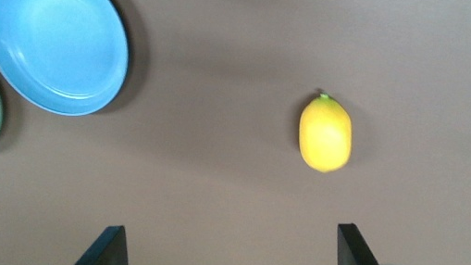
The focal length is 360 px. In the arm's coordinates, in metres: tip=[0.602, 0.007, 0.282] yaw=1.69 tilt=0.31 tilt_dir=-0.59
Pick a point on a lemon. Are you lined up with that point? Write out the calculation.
Lemon: at (325, 134)
Spot straight below the gripper: (293, 66)
Error right in the picture: about 0.041 m
Error up in the picture: about -0.059 m
Picture right, in the arm's axes = (cos(yaw), sin(yaw)) = (cos(1.69), sin(1.69)) = (-0.119, 0.993)
Picture up, in the arm's axes = (-sin(yaw), cos(yaw)) = (-0.993, -0.119)
Move = error right * picture right + error up * picture up = 0.041 * (-0.119, 0.993) + (-0.059) * (-0.993, -0.119) = (0.054, 0.048) m
Goal = tip + move = (0.602, 0.007) + (0.054, 0.048) = (0.656, 0.055) m
Distance to move = sqrt(0.054^2 + 0.048^2) = 0.072 m
Lined up (within 0.02 m)? 0.072 >= 0.02, so no
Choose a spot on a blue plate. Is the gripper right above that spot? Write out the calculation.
Blue plate: at (55, 37)
Spot straight below the gripper: (293, 66)
Error right in the picture: about -0.314 m
Error up in the picture: about 0.031 m
Picture right, in the arm's axes = (cos(yaw), sin(yaw)) = (cos(1.69), sin(1.69)) = (-0.119, 0.993)
Picture up, in the arm's axes = (-sin(yaw), cos(yaw)) = (-0.993, -0.119)
Move = error right * picture right + error up * picture up = -0.314 * (-0.119, 0.993) + 0.031 * (-0.993, -0.119) = (0.007, -0.315) m
Goal = tip + move = (0.602, 0.007) + (0.007, -0.315) = (0.609, -0.308) m
Distance to move = sqrt(0.007^2 + (-0.315)^2) = 0.315 m
Lined up (within 0.02 m)? 0.315 >= 0.02, so no
